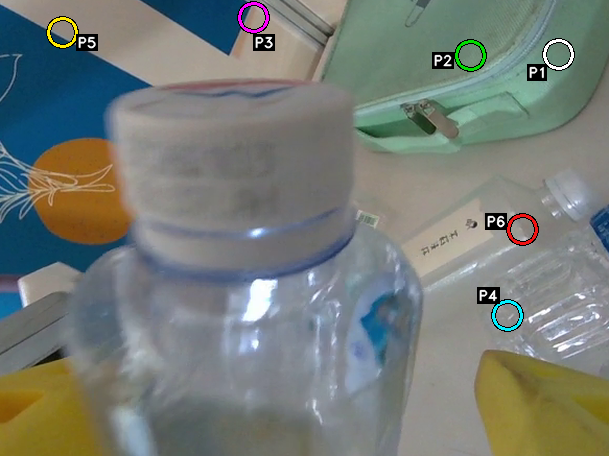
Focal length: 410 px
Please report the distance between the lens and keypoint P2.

27.6 cm

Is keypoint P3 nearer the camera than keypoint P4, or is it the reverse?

keypoint P4

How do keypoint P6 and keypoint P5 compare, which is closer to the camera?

keypoint P6

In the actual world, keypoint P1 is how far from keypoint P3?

56.0 cm

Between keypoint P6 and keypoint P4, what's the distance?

5.7 cm

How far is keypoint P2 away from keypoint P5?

55.5 cm

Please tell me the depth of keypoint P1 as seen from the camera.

26.2 cm

